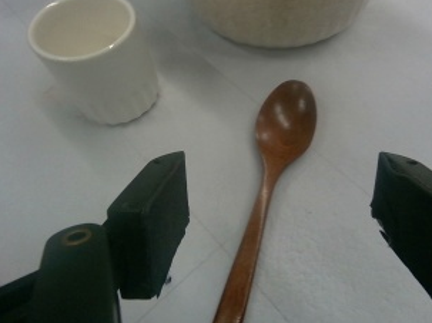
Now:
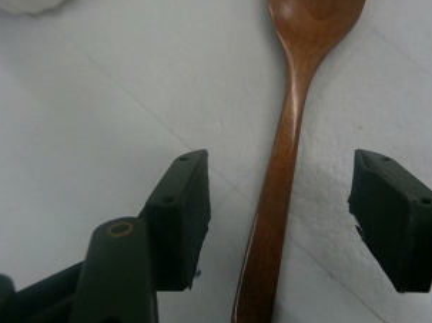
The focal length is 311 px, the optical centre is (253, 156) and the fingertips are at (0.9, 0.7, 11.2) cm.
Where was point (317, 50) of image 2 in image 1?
[282, 161]
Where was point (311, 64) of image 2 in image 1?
[278, 169]
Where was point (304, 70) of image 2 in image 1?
[273, 172]
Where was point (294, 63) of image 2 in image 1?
[267, 167]
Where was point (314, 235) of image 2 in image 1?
[274, 285]
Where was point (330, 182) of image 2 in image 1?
[287, 248]
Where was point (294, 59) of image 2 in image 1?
[268, 165]
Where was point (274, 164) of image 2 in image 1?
[249, 228]
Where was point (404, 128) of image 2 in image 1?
[338, 216]
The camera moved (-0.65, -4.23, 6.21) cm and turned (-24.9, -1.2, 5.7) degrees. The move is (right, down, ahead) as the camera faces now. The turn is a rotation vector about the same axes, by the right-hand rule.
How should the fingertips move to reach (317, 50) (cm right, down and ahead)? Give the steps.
Match in image 1: (282, 161)
Lens distortion: small
Without the rotation = (282, 161) rotated by (24.9, 1.2, -5.7) degrees = (285, 14)
Parallax in y = 14 - 50 = -36 px
Pixels from centre = 14 - 156 = -142 px
Depth = (focal length · move down - pixels from centre · move ahead) / parallax = (311 · (-4.23) - (-142) · 6.21) / (-36) = (-1315.53 - (-881.82)) / (-36) = -433.71 / (-36) = 12.0 cm
Right of the camera = (x - centre x) · depth / focal length = (317 - 253) · 12.0 / 311 = 2.5 cm
Down from the camera = (y - centre y) · depth / focal length = (50 - 156) · 12.0 / 311 = -4.1 cm
From the fingertips = (right, down, depth) - fingertips = (2.5, -4.1, 12.0) - (0.9, 0.7, 11.2) = (1.6, -4.8, 0.8) cm
Between the fingers? no
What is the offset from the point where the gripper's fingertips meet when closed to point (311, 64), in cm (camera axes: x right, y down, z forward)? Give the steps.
Match in image 1: (278, 169)
Lens distortion: small
Without the rotation = (278, 169) rotated by (24.9, 1.2, -5.7) degrees = (281, 24)
Parallax in y = 24 - 64 = -40 px
Pixels from centre = 24 - 156 = -132 px
Depth = (focal length · move down - pixels from centre · move ahead) / parallax = (311 · (-4.23) - (-132) · 6.21) / (-40) = (-1315.53 - (-819.72)) / (-40) = -495.81 / (-40) = 12.4 cm
Right of the camera = (x - centre x) · depth / focal length = (311 - 253) · 12.4 / 311 = 2.3 cm
Down from the camera = (y - centre y) · depth / focal length = (64 - 156) · 12.4 / 311 = -3.7 cm
From the fingertips = (right, down, depth) - fingertips = (2.3, -3.7, 12.4) - (0.9, 0.7, 11.2) = (1.4, -4.4, 1.2) cm
Between the fingers? no
